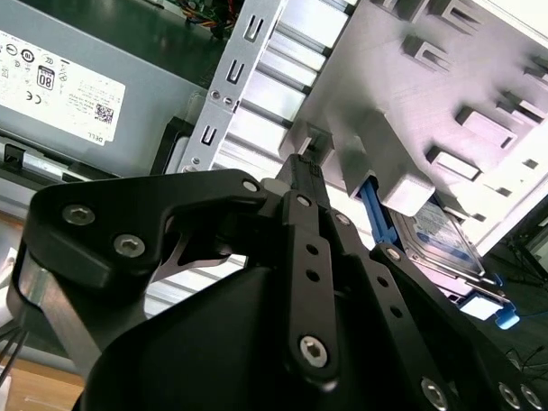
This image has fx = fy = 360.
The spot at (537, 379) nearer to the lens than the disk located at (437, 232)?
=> no
